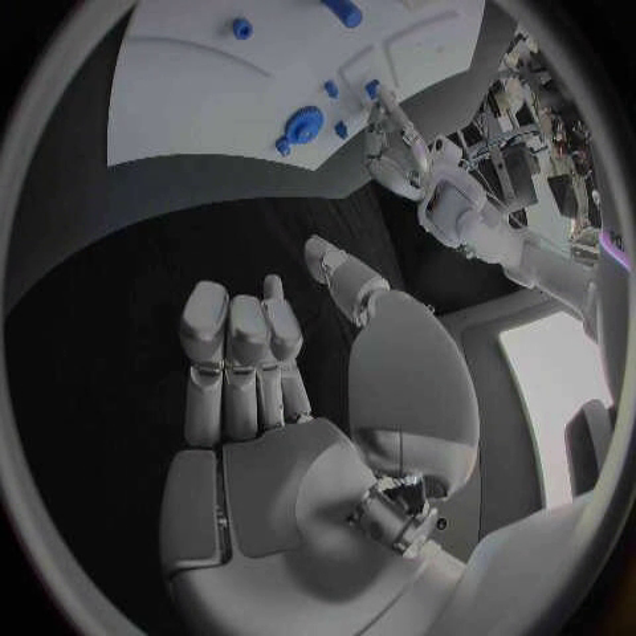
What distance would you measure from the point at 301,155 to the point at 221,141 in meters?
0.18

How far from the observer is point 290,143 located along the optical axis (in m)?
0.23

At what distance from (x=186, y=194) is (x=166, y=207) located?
0.04 meters

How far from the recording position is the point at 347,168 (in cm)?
48.0

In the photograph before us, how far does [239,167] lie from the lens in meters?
0.24

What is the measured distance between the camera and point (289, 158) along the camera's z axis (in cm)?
28.8

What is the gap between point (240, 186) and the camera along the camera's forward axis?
292 mm

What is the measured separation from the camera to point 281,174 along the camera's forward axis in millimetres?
338

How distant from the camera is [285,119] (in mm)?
190

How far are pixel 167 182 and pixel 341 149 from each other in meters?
0.36

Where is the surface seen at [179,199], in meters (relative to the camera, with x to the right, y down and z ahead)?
(-0.209, -0.149, 0.210)

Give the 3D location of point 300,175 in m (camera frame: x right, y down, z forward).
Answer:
(-0.031, -0.279, 0.385)

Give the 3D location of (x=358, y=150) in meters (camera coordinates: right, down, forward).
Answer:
(0.120, -0.354, 0.385)

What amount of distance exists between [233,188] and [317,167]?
208 mm

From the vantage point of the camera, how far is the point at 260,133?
191mm

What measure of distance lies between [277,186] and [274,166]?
83 millimetres

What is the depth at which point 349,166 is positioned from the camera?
0.47 metres
